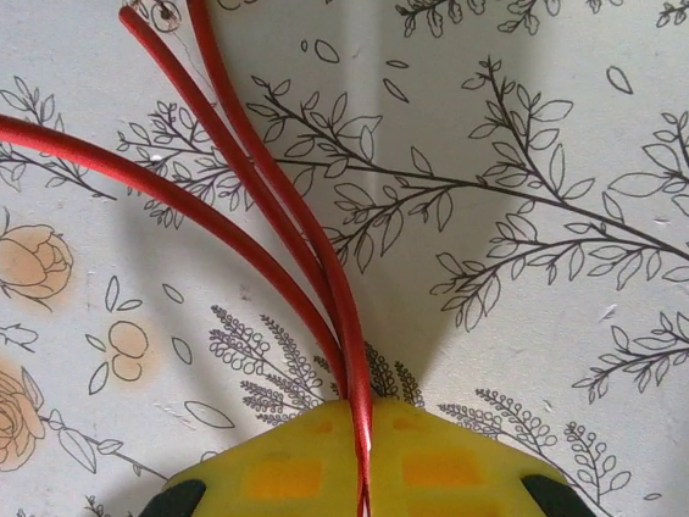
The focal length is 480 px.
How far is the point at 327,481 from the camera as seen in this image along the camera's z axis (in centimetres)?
6.4

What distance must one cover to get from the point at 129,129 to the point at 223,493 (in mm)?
68

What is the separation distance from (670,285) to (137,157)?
102mm

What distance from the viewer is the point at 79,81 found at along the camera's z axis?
0.299ft

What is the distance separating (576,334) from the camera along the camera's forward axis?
0.087 meters

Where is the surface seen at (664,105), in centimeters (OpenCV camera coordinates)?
(5.4, -2.6, 7.7)

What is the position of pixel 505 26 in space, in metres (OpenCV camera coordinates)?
(0.027, -0.039, 0.078)

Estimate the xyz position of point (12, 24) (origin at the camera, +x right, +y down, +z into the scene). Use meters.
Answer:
(-0.064, -0.045, 0.091)

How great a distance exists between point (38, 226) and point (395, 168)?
0.074 meters

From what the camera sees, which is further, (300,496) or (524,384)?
(524,384)

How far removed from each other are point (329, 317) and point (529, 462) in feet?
0.131

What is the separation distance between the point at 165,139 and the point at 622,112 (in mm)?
82

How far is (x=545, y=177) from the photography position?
8.2 centimetres

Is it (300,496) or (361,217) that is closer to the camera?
(300,496)

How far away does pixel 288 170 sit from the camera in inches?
3.49

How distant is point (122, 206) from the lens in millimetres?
95

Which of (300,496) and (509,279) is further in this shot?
(509,279)

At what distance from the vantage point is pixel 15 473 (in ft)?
0.367

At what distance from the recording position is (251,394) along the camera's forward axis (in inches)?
3.89

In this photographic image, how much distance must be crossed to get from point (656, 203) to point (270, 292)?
7.2 centimetres

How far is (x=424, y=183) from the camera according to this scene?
0.085 metres
